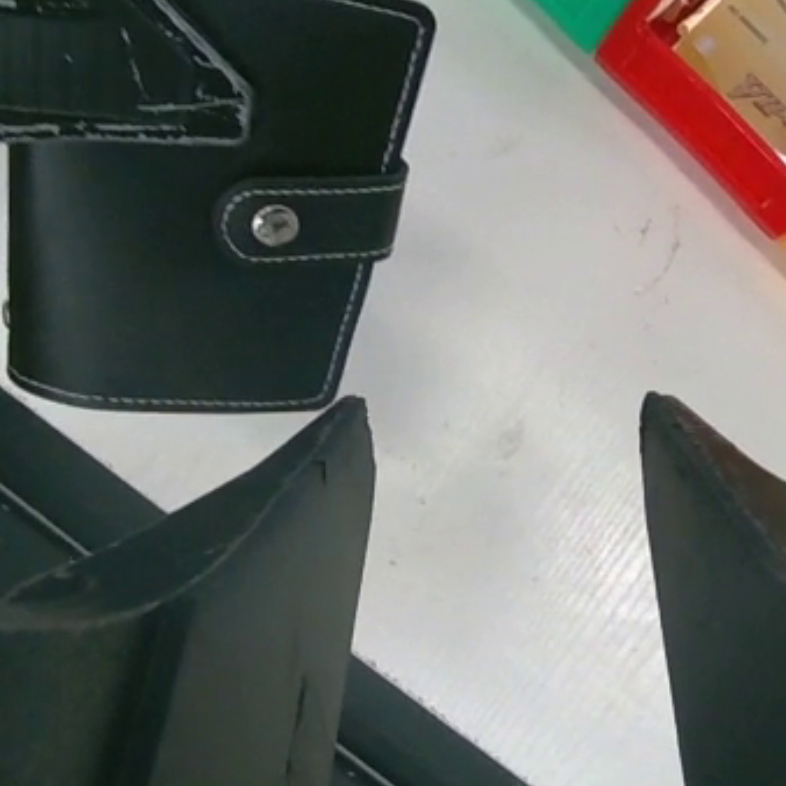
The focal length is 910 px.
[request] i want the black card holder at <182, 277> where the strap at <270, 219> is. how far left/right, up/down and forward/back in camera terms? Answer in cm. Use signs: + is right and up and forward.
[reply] (2.0, 1.2, -0.3)
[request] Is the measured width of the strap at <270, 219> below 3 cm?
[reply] Yes.
